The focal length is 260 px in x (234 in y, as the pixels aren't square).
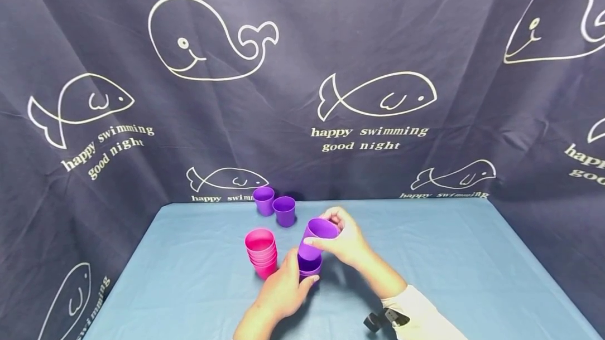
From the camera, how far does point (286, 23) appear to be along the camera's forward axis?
0.431 meters

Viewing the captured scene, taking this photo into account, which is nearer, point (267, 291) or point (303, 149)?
point (267, 291)

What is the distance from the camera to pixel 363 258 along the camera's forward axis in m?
0.477

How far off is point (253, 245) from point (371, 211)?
39.5 centimetres

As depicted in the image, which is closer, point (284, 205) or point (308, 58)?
point (308, 58)

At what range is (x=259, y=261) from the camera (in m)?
0.541

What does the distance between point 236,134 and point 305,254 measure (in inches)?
13.27

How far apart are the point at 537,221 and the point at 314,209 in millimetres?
533

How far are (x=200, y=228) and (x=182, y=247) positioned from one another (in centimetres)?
7.6

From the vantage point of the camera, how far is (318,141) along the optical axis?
0.612 m

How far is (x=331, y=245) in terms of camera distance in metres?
0.479

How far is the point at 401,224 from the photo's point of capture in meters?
0.734

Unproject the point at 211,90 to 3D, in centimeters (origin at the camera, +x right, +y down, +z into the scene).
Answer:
(-18.5, -17.8, 52.6)

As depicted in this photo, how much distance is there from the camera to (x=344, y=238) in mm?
489

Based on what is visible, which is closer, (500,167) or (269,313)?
(269,313)

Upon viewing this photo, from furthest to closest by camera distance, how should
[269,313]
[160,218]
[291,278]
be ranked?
[160,218] → [291,278] → [269,313]

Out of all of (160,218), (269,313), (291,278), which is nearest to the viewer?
(269,313)

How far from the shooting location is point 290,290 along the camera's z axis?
0.479 meters

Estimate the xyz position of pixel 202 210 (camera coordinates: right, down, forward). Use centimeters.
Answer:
(-30.6, 13.9, 80.2)

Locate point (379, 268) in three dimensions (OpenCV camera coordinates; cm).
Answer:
(13.7, 19.4, 47.1)

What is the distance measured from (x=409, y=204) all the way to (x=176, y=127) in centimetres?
68.4

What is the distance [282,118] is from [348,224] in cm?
28.1

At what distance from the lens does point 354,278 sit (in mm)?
602
